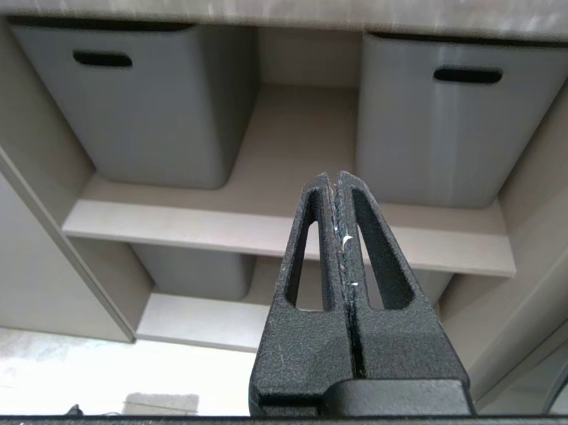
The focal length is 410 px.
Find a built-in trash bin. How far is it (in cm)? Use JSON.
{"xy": [459, 93], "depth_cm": 48.9}
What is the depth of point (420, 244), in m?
0.63
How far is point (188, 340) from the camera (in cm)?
95.8
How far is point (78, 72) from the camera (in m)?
0.53
